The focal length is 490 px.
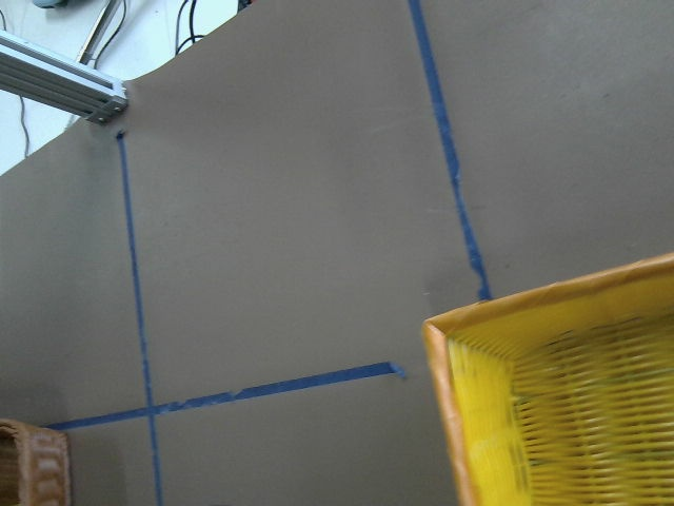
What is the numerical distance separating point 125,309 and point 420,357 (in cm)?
38.0

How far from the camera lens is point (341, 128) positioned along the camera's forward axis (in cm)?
45.6

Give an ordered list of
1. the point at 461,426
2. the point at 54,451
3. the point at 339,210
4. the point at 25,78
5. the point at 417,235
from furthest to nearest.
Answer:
the point at 54,451 → the point at 25,78 → the point at 339,210 → the point at 417,235 → the point at 461,426

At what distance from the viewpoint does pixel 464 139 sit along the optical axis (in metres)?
0.394

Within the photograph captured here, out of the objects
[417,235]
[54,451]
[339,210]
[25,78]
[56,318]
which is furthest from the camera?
[56,318]

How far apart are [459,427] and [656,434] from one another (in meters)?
0.122

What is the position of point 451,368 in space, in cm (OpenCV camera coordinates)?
(7.3, 7.6, 31.7)

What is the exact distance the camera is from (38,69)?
539mm

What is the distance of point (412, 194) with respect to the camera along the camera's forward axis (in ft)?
1.357

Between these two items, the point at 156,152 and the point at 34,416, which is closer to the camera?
the point at 156,152

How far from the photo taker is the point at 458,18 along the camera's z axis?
0.406 meters

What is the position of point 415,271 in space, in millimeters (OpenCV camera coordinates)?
(64, 17, 406)

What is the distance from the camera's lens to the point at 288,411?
458 millimetres

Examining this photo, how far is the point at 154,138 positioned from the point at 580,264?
1.605 ft

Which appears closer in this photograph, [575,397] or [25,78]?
[575,397]

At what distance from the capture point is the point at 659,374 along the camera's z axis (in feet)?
1.000

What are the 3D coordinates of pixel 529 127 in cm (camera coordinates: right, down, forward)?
(14.5, -9.4, 36.9)

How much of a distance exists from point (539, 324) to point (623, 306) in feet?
0.164

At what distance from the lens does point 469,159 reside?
0.391 meters

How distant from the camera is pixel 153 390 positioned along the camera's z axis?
55.4cm

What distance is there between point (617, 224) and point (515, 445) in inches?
6.62

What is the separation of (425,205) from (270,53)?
244 millimetres

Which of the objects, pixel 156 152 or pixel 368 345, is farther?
pixel 156 152
